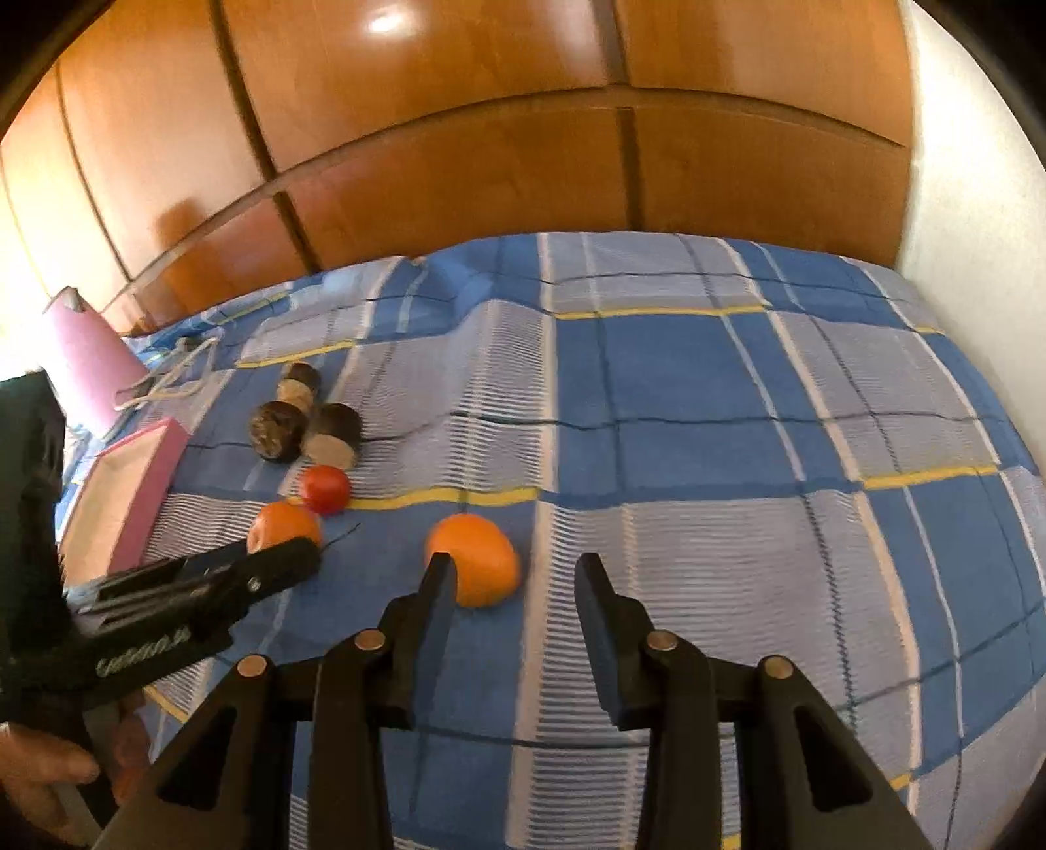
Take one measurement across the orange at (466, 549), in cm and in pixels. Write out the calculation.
True size ≈ 4.1 cm
Endpoints: (443, 519), (504, 599)
Size in pixels = √((504 − 443)² + (599 − 519)²) = 101 px
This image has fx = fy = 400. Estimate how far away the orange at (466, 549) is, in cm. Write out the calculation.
Depth = focal length × true size / size in pixels = 400 × 4.1 / 101 = 16.2 cm
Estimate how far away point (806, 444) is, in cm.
17.9
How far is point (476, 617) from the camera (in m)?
0.156
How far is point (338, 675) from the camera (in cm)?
6.4
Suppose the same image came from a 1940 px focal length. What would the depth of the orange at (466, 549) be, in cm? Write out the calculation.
Depth = focal length × true size / size in pixels = 1940 × 4.1 / 101 = 78.8 cm
